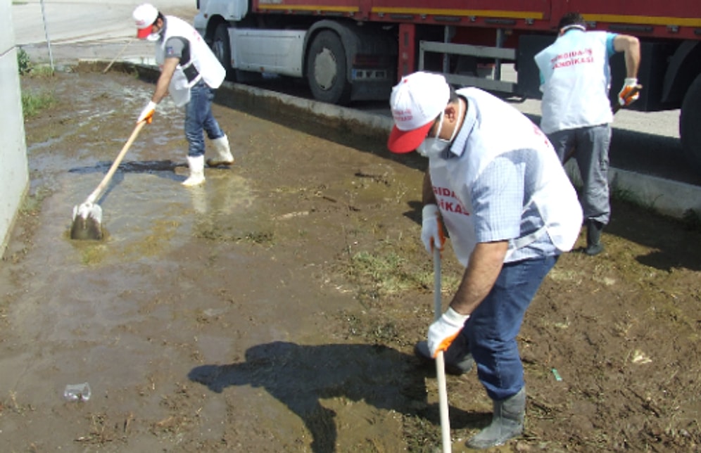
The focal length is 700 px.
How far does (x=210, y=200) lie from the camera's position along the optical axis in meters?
6.57

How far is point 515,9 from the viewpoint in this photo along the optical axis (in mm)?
7438

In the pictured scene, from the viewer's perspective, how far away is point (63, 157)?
8.14 meters

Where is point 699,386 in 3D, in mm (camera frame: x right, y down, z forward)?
(1794, 822, 3584)

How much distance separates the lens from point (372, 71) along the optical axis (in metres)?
10.1

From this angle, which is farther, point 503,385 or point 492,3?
point 492,3

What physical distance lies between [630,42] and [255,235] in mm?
3147

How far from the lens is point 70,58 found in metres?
18.1

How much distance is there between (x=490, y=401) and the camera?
3523 millimetres

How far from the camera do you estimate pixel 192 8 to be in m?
32.3

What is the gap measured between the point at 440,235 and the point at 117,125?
7.83 m

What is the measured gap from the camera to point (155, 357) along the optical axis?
3850 millimetres

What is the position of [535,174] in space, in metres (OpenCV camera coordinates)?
(0.71, -0.20, 2.68)

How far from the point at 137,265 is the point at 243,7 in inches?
328

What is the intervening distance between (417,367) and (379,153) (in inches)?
189

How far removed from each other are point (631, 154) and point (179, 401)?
20.7ft

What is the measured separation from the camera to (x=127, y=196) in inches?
260

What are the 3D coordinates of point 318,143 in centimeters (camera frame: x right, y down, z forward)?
(-41, -105, 885)

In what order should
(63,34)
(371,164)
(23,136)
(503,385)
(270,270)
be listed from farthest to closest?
(63,34), (371,164), (23,136), (270,270), (503,385)

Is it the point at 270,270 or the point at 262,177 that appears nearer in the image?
the point at 270,270

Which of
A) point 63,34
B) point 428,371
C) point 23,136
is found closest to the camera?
point 428,371

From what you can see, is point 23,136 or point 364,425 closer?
point 364,425

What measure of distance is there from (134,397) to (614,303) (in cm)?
298
